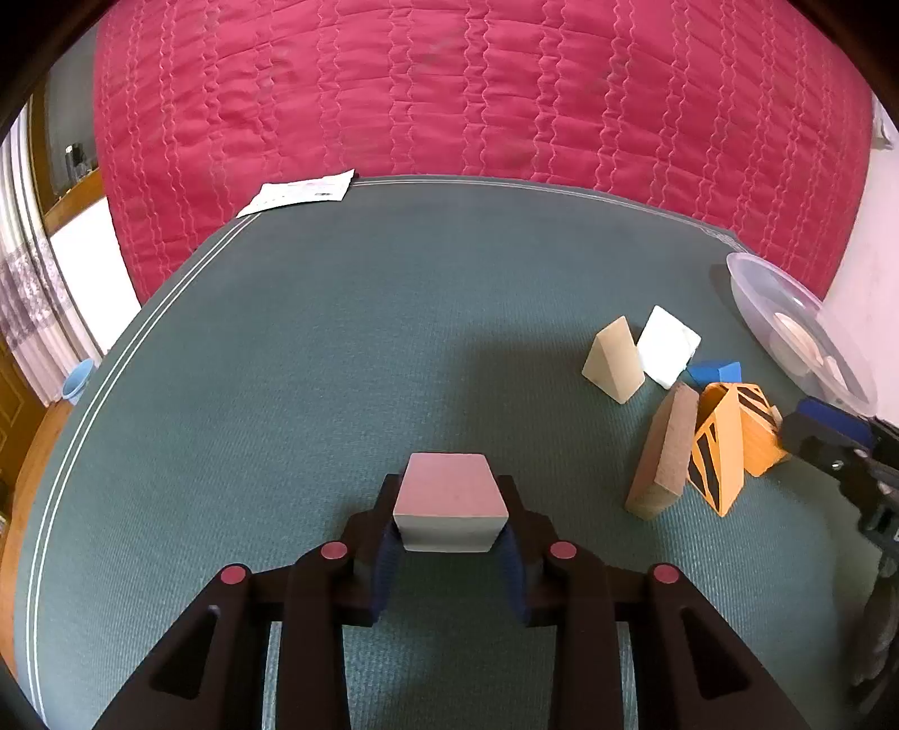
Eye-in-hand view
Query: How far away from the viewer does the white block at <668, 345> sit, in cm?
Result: 15.4 cm
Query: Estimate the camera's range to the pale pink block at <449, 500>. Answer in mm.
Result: 95 mm
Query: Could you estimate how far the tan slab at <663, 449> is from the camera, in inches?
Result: 4.5 in
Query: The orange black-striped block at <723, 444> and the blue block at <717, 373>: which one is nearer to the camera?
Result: the orange black-striped block
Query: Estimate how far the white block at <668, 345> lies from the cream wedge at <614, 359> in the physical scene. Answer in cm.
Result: 3.3 cm
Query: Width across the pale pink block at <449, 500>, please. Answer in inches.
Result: 1.2 in
